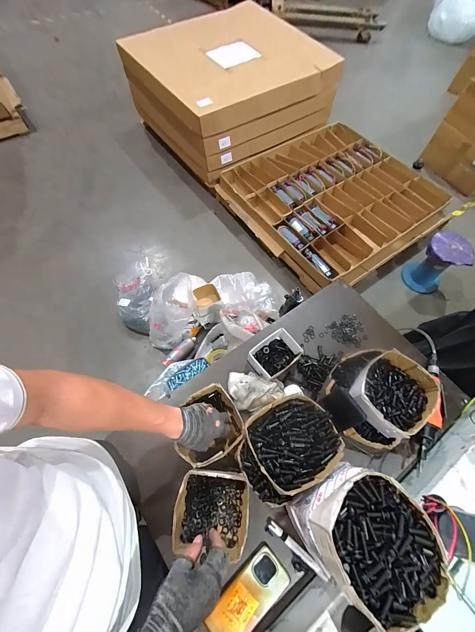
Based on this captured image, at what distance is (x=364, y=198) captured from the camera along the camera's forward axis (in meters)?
1.659

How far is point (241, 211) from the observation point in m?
1.716

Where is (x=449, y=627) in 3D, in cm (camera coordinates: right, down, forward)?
(45.1, 66.3, 52.3)

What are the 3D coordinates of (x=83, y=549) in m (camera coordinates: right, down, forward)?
(-0.196, 0.298, 0.327)

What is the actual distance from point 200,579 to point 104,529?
0.156 meters

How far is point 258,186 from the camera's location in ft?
5.566

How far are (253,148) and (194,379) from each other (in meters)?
1.704

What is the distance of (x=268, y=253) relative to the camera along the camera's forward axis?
5.582 ft

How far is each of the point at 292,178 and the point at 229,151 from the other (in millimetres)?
439

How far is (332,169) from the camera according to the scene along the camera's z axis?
1.796 metres

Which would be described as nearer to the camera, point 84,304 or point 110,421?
point 110,421

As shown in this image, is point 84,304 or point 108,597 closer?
point 108,597

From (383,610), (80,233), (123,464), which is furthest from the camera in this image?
(80,233)

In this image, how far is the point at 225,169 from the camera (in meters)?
1.788

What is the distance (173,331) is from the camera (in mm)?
1310

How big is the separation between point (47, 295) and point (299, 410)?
176.2cm

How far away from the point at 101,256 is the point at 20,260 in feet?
1.446

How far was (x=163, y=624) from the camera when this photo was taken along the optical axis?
32.6cm

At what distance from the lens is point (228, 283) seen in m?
1.469

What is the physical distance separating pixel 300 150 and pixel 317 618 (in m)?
2.273

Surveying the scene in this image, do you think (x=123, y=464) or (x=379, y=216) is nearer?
(x=123, y=464)

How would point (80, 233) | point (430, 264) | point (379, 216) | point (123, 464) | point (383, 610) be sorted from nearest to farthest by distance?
point (383, 610)
point (123, 464)
point (430, 264)
point (379, 216)
point (80, 233)

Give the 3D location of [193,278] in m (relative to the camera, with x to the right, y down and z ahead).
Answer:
(-0.262, -0.221, 1.579)
